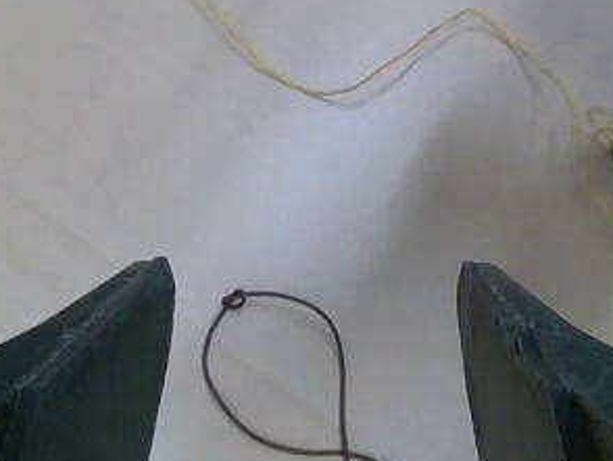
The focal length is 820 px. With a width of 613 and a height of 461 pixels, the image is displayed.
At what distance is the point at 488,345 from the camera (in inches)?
4.59

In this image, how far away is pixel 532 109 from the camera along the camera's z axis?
1.169 feet

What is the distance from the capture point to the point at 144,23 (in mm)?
343

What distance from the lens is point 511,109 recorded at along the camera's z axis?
1.165ft

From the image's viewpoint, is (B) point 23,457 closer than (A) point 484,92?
Yes

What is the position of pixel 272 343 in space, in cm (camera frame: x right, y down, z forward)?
(-1.3, 4.4, 32.3)

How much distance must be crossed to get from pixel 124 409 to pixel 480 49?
283 mm

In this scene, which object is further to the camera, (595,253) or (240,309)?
(595,253)

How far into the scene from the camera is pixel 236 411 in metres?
0.32

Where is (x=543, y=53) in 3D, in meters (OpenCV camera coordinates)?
(0.108, -0.081, 0.363)

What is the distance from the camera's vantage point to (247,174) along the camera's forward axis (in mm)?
336

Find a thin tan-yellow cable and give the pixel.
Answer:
(380, 67)

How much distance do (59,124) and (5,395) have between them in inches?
10.22

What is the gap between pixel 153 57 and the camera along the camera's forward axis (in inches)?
13.42

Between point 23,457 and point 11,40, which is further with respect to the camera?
point 11,40

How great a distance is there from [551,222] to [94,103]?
0.649 feet

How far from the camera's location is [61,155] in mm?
328

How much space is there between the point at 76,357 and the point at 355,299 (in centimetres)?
23.6
